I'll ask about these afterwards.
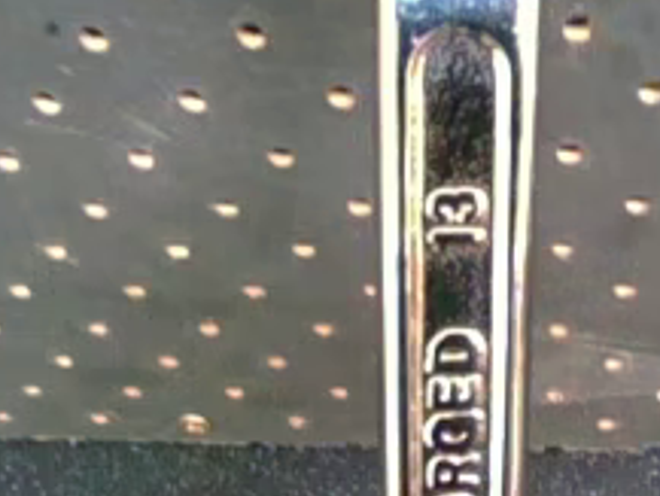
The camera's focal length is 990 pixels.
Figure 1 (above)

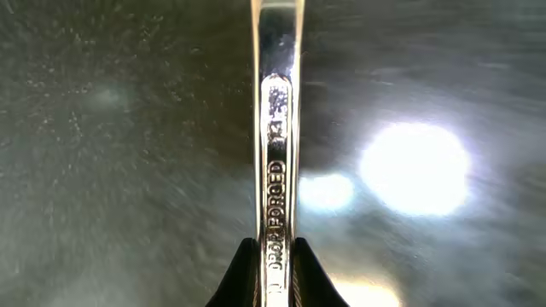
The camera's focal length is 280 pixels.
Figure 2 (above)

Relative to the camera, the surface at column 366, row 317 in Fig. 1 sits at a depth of 0.217 m.
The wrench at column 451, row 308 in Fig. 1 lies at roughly 0.076 m from the camera.
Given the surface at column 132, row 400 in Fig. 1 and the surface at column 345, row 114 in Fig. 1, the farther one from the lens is the surface at column 132, row 400 in Fig. 1.
